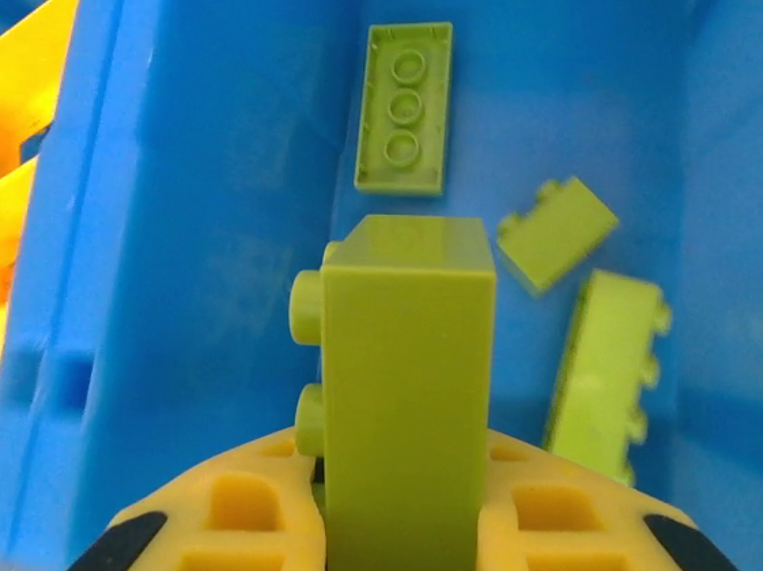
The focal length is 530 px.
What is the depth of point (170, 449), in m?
0.116
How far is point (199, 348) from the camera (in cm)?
12.4
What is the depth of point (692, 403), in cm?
15.7
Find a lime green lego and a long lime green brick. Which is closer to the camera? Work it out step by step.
Lime green lego: at (407, 75), depth ≈ 19.8 cm
Long lime green brick: at (395, 306), depth ≈ 5.8 cm
Comparison: 5.8 < 19.8
Answer: long lime green brick
